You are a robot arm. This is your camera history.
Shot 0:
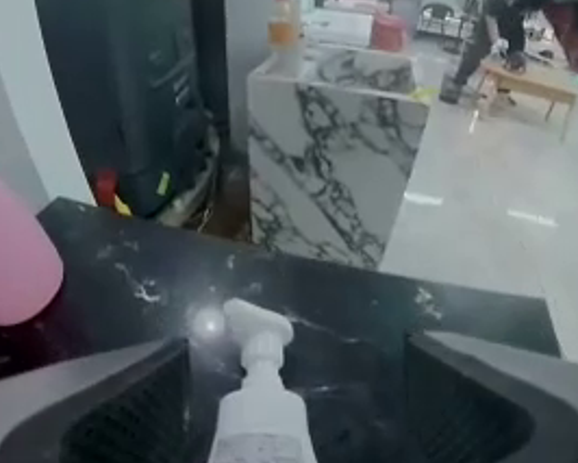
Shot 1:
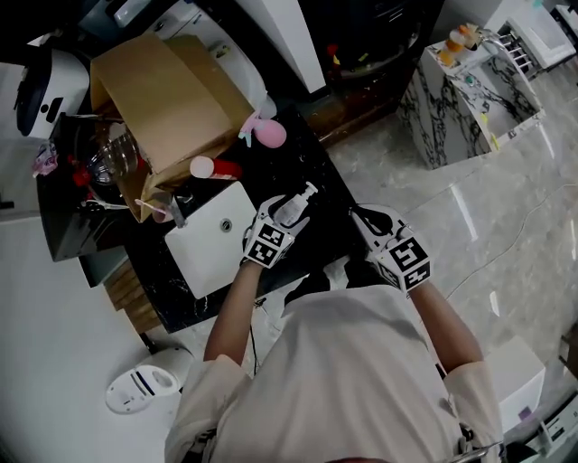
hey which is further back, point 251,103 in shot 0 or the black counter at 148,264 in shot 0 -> My answer is point 251,103 in shot 0.
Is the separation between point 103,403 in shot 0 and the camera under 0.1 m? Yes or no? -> yes
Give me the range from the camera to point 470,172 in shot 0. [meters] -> It's roughly 2.172 m from the lens.
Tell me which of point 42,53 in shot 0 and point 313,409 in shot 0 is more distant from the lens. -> That's point 42,53 in shot 0.
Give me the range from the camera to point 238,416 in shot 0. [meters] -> 0.150 m.
